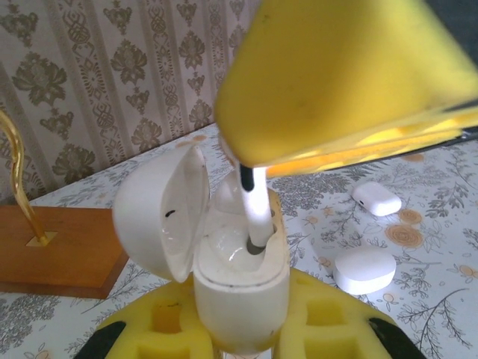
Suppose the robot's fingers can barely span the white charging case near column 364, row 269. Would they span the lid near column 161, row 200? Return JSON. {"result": "yes"}
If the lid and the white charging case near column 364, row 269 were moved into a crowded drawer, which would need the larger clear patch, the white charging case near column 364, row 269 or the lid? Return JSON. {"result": "the white charging case"}
